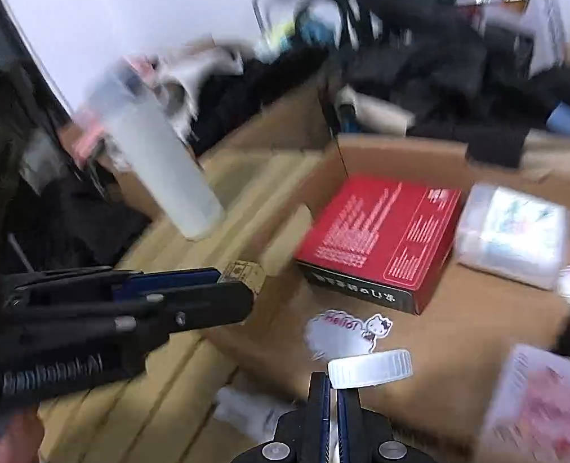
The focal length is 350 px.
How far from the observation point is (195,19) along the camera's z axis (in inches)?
41.78

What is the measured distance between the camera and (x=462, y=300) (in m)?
0.223

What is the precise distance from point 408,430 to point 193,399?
0.573ft

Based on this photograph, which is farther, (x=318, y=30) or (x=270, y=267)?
(x=318, y=30)

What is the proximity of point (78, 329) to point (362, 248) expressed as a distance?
0.669 ft

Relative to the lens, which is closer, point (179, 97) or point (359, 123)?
point (359, 123)

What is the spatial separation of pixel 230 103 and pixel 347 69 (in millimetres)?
221

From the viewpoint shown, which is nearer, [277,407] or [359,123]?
[277,407]

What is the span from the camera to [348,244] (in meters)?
0.257

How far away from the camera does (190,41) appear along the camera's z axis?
115.2 cm

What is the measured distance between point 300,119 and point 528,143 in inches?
17.03

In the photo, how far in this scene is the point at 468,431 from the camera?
0.521 ft

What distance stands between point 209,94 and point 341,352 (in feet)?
1.748

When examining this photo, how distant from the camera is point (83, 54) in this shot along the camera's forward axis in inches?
49.10

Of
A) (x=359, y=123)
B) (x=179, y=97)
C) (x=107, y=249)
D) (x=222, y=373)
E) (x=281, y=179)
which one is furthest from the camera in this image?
(x=107, y=249)

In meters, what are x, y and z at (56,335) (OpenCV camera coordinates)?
(-0.063, 0.024, 0.075)

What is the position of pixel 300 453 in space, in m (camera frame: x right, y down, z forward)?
(0.002, 0.054, 0.073)

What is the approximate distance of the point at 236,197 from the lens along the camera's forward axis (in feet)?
1.480

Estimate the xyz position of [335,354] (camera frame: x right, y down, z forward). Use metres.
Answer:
(0.035, 0.087, 0.234)

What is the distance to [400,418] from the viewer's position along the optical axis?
182 millimetres

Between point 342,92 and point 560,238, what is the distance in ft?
1.355

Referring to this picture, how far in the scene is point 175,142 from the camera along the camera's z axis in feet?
1.158

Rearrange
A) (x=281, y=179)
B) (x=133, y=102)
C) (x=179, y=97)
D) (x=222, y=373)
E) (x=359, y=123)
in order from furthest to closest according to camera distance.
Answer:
(x=179, y=97) > (x=359, y=123) > (x=281, y=179) > (x=133, y=102) > (x=222, y=373)
